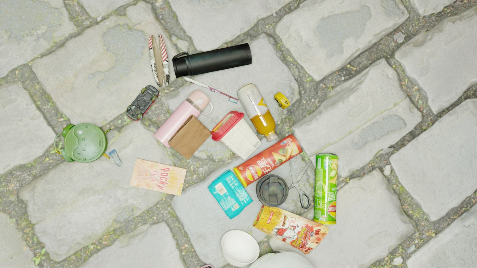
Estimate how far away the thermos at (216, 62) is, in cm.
107.4
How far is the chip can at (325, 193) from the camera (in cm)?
107.3
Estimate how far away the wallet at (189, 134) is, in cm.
104.0
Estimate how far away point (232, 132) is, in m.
0.985
